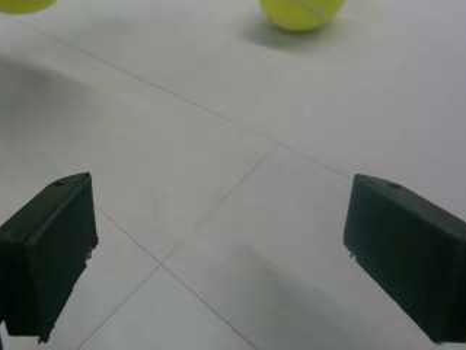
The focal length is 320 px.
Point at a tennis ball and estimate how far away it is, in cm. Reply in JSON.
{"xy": [296, 15], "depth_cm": 22.4}
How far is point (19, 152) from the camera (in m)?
0.202
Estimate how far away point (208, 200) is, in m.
0.160
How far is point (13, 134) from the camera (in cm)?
21.4
